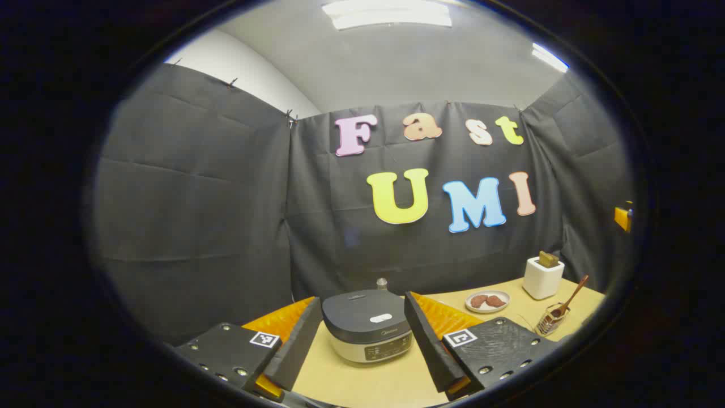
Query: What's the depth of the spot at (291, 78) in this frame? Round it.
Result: 88 in
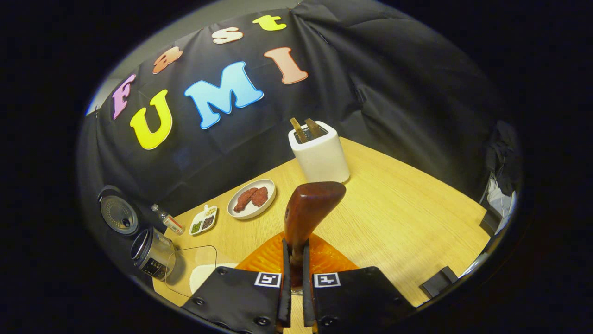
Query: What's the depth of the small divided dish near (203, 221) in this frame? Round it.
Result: 20 in
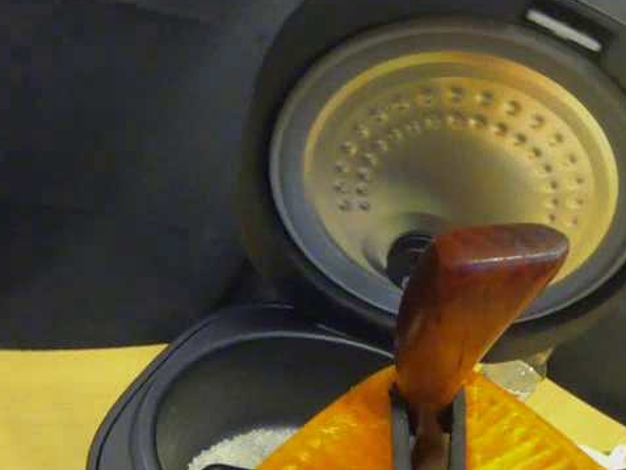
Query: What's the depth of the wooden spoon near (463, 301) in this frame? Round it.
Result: 3 in
